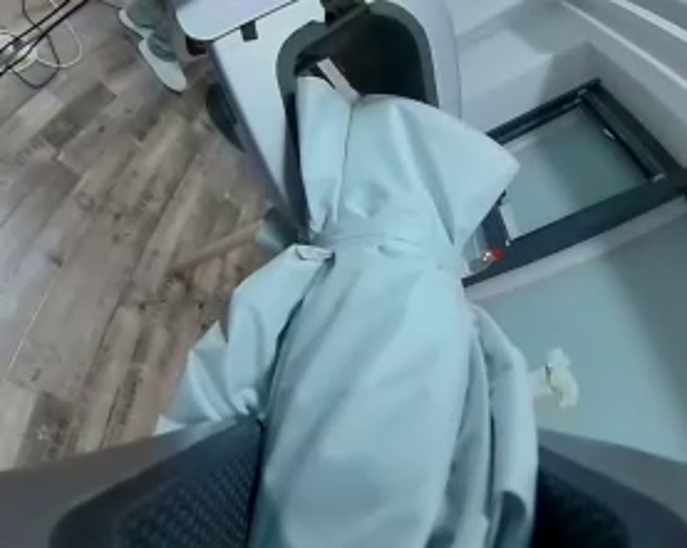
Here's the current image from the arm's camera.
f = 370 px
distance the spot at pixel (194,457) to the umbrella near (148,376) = no umbrella in view
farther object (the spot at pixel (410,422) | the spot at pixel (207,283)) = the spot at pixel (207,283)
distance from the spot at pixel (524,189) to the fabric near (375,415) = 81.2 in
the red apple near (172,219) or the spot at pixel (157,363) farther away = no red apple visible
